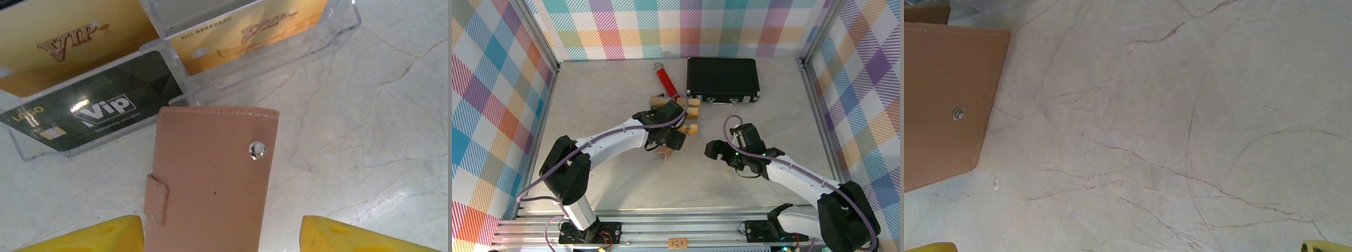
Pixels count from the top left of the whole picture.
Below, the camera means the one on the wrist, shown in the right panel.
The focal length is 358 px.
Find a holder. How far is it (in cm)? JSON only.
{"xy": [922, 116], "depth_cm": 19.5}
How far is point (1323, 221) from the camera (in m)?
0.12
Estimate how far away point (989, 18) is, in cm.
22.9
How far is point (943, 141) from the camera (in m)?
0.21
